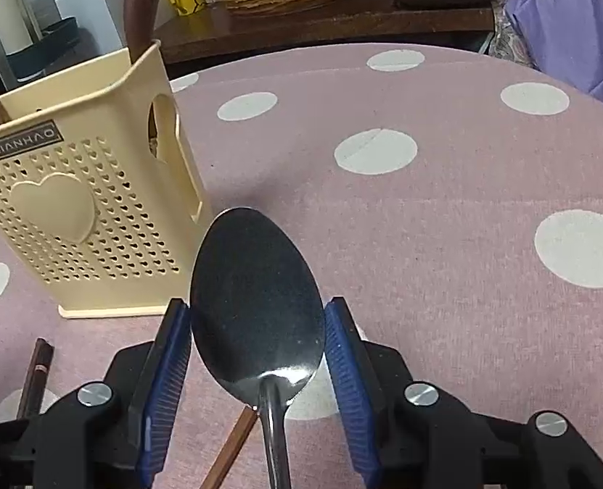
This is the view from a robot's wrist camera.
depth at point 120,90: 17.5cm
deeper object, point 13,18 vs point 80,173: point 13,18
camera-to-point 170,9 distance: 102.9cm
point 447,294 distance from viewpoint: 24.7cm
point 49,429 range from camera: 6.4cm
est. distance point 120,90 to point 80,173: 5.3cm
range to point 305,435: 20.4cm
